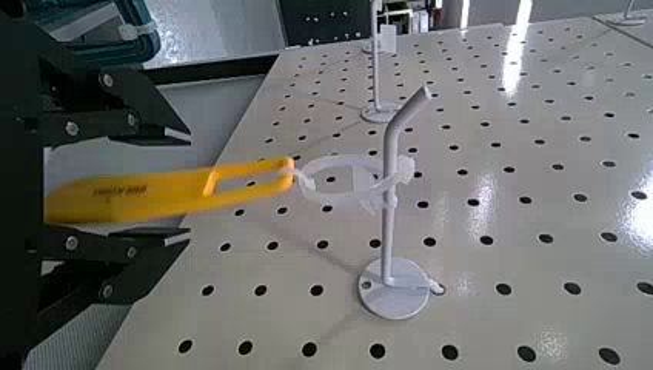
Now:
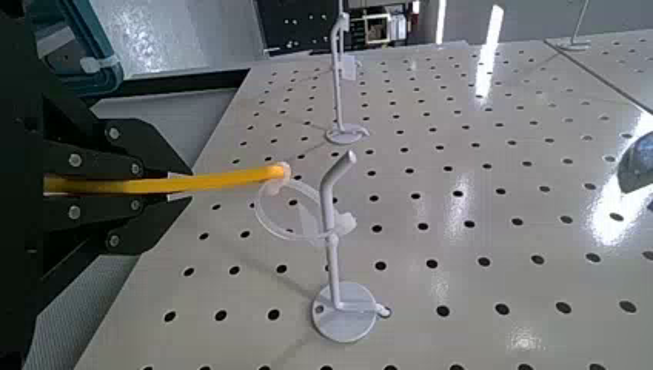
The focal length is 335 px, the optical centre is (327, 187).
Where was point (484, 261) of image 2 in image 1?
[546, 238]
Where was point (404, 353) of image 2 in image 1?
[464, 334]
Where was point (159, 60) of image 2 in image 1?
[184, 58]
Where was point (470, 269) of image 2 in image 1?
[531, 245]
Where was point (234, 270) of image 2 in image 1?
[273, 245]
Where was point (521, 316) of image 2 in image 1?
[596, 297]
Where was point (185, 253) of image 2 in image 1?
[220, 228]
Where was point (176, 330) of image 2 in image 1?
[213, 305]
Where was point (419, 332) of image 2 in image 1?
[479, 310]
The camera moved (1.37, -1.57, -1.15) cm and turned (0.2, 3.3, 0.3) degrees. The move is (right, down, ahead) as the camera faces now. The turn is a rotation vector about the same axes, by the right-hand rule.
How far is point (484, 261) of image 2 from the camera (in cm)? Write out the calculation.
Match in image 1: (546, 238)
Lens distortion: small
Without the rotation = (546, 238) rotated by (-0.2, -3.3, -0.3) degrees = (520, 236)
Parallax in x = 520 - 484 = 36 px
Pixels from centre = 520 - 327 = 193 px
Depth = (focal length * move right - pixels from centre * move ahead) / parallax = (335 * 1.37 - 193 * (-1.15)) / 36 = (458.95 - (-221.95)) / 36 = 680.9 / 36 = 18.9 cm
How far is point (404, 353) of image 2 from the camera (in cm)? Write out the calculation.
Match in image 1: (464, 334)
Lens distortion: small
Without the rotation = (464, 334) rotated by (-0.2, -3.3, -0.3) degrees = (443, 332)
Parallax in x = 443 - 404 = 39 px
Pixels from centre = 443 - 327 = 116 px
Depth = (focal length * move right - pixels from centre * move ahead) / parallax = (335 * 1.37 - 116 * (-1.15)) / 39 = (458.95 - (-133.4)) / 39 = 592.35 / 39 = 15.2 cm
